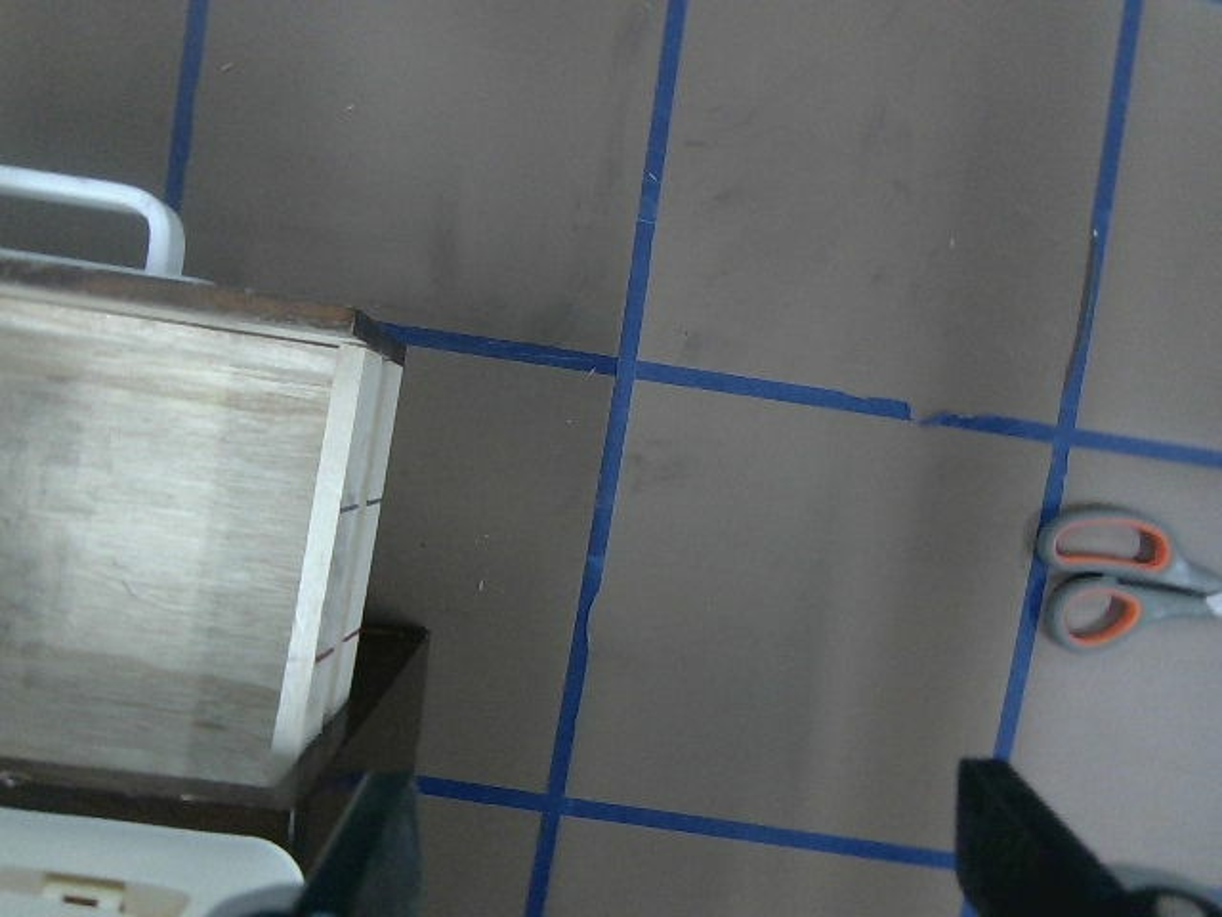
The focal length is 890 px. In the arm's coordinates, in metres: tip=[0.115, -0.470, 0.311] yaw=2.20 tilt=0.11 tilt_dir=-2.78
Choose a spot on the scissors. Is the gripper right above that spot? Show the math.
Scissors: at (1138, 583)
Spot straight below the gripper: (627, 570)
Gap right in the image ≈ 0.276 m
Gap up in the image ≈ -0.013 m
Image right, in the arm's axes = (cos(yaw), sin(yaw)) = (cos(2.20), sin(2.20)) = (-0.589, 0.808)
Image up, in the arm's axes = (-sin(yaw), cos(yaw)) = (-0.808, -0.589)
Move = gap right × image right + gap up × image up = 0.276 × (-0.589, 0.808) + (-0.013) × (-0.808, -0.589) = (-0.152, 0.231) m
New position = tip + move = (0.115, -0.470) + (-0.152, 0.231) = (-0.037, -0.239) m
Distance to move = √((-0.152)² + 0.231²) = 0.277 m
Lined up (within 0.02 m)? 0.277 ≥ 0.02, so no
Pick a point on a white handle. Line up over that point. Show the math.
White handle: at (20, 182)
Spot straight below the gripper: (627, 570)
Gap right in the image ≈ -0.214 m
Gap up in the image ≈ 0.160 m
Image right, in the arm's axes = (cos(yaw), sin(yaw)) = (cos(2.20), sin(2.20)) = (-0.589, 0.808)
Image up, in the arm's axes = (-sin(yaw), cos(yaw)) = (-0.808, -0.589)
Move = gap right × image right + gap up × image up = -0.214 × (-0.589, 0.808) + 0.160 × (-0.808, -0.589) = (-0.003, -0.267) m
New position = tip + move = (0.115, -0.470) + (-0.003, -0.267) = (0.112, -0.737) m
Distance to move = √((-0.003)² + (-0.267)²) = 0.267 m
Lined up to begin with (within 0.02 m)? 0.267 ≥ 0.02, so no
